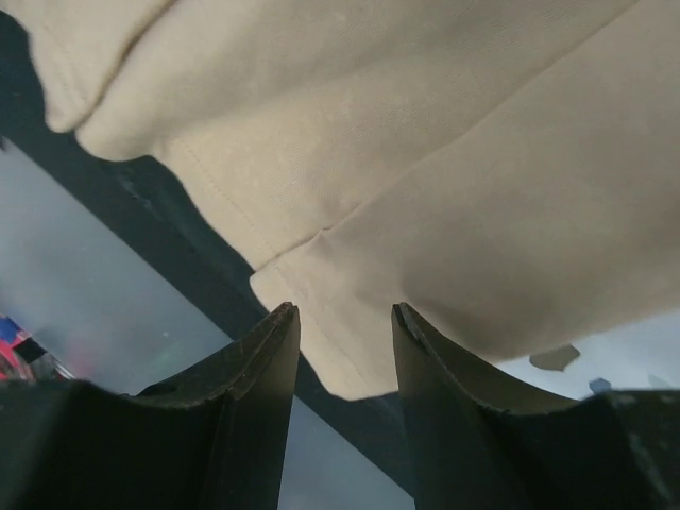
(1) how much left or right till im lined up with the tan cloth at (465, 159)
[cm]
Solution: right 3.7 centimeters
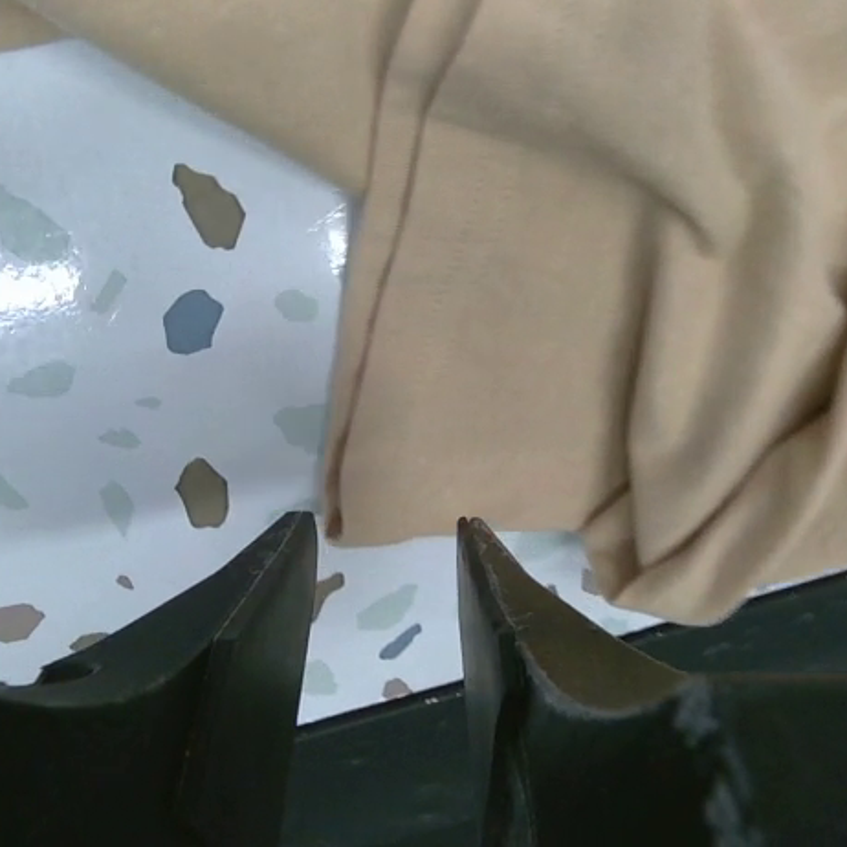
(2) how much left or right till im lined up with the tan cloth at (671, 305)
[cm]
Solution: right 6.9 centimeters
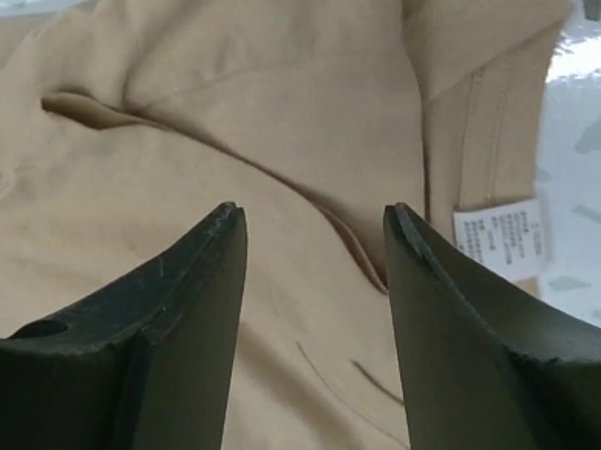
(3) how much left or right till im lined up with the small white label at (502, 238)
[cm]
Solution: right 6.7 centimeters
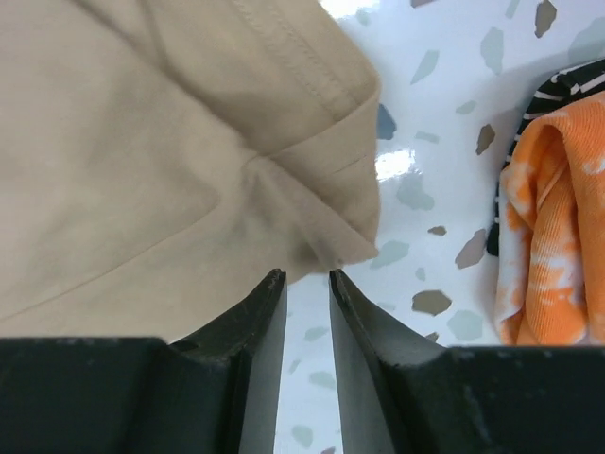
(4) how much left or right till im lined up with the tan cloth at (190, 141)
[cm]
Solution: left 4.6 centimeters
